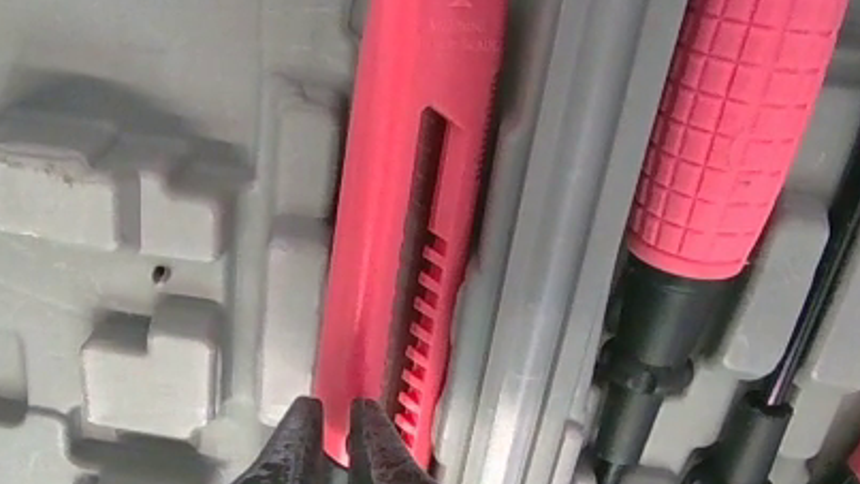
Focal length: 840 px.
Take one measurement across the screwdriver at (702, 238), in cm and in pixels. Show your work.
Real size ≈ 1.9 cm
Opposite edges: (629, 217), (750, 252)
Size in pixels = sqrt((750 - 629)^2 + (252 - 217)^2) = 126 px
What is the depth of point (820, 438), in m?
0.156
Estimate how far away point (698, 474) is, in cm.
16.2
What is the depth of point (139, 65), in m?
0.148
